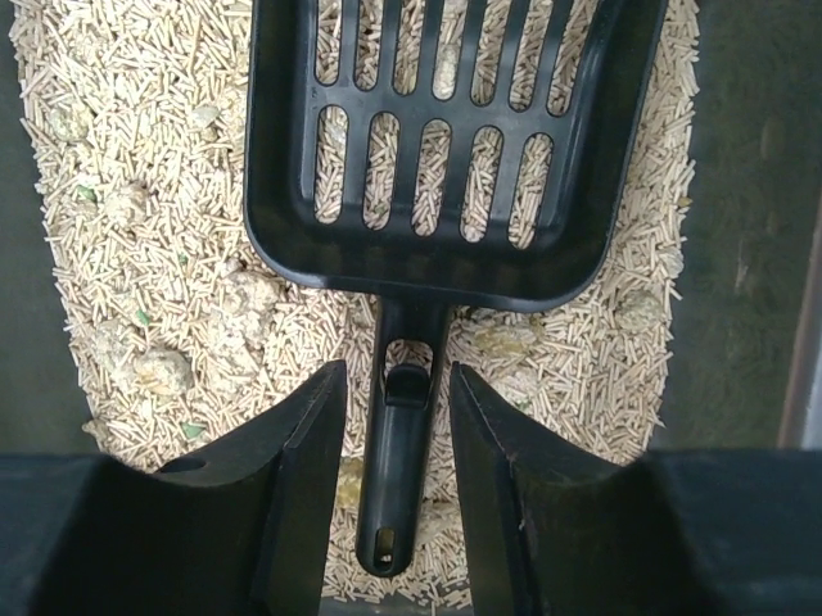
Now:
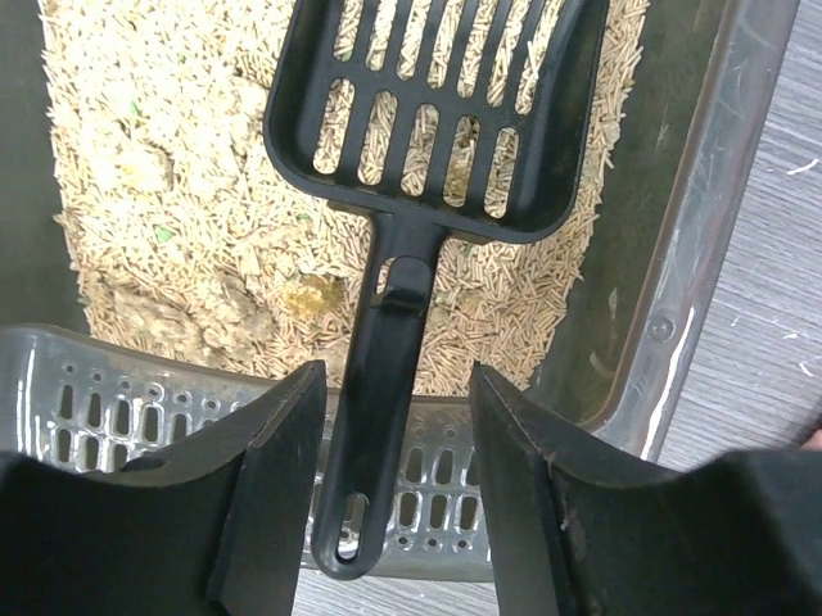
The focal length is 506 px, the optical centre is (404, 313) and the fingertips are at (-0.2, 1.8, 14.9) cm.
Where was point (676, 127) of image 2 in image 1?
[759, 272]
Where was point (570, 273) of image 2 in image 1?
[648, 420]
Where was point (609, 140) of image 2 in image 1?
[671, 271]
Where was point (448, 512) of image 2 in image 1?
out of view
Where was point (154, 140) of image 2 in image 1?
[168, 341]
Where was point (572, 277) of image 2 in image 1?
[650, 424]
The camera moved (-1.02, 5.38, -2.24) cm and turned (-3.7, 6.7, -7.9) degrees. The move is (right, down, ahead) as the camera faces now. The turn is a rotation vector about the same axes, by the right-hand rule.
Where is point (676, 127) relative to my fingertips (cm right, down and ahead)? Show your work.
In image 1: (759, 272)
Lens distortion: small
Without the rotation = (759, 272) rotated by (3.7, -6.7, 7.9) degrees = (683, 285)
Disparity in y = 285 - 127 = 158 px
Pixels from centre = 285 - 313 = -28 px
Depth = (focal length * move down - pixels from centre * move ahead) / disparity = (506 * 5.38 - (-28) * (-2.24)) / 158 = (2722.28 - 62.72) / 158 = 2659.56 / 158 = 16.8 cm
Right of the camera = (x - centre x) * depth / focal length = (676 - 404) * 16.8 / 506 = 9.0 cm
Down from the camera = (y - centre y) * depth / focal length = (127 - 313) * 16.8 / 506 = -6.2 cm
Offset = (right, down, depth) - fingertips = (9.0, -6.2, 16.8) - (-0.2, 1.8, 14.9) = (9.2, -8.0, 1.9) cm
Between the fingers? no
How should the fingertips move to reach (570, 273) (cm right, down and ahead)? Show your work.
In image 1: (648, 420)
Lens distortion: small
Without the rotation = (648, 420) rotated by (3.7, -6.7, 7.9) degrees = (563, 409)
Disparity in y = 409 - 273 = 136 px
Pixels from centre = 409 - 313 = 96 px
Depth = (focal length * move down - pixels from centre * move ahead) / disparity = (506 * 5.38 - 96 * (-2.24)) / 136 = (2722.28 - (-215.04)) / 136 = 2937.32 / 136 = 21.6 cm
Right of the camera = (x - centre x) * depth / focal length = (570 - 404) * 21.6 / 506 = 7.1 cm
Down from the camera = (y - centre y) * depth / focal length = (273 - 313) * 21.6 / 506 = -1.7 cm
Offset = (right, down, depth) - fingertips = (7.1, -1.7, 21.6) - (-0.2, 1.8, 14.9) = (7.3, -3.5, 6.7) cm
Between the fingers? no
